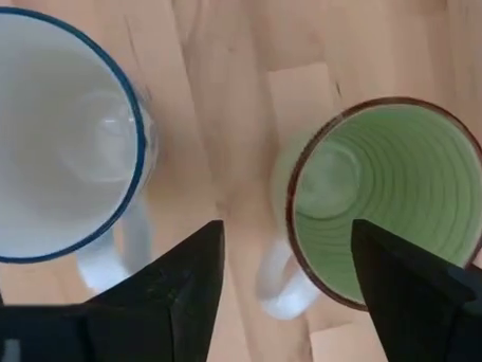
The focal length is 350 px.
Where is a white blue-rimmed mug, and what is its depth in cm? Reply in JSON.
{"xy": [25, 129], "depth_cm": 17.2}
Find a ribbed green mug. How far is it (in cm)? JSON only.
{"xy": [389, 198], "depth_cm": 20.3}
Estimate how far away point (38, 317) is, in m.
0.04
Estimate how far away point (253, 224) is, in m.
0.24
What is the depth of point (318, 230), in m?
0.22
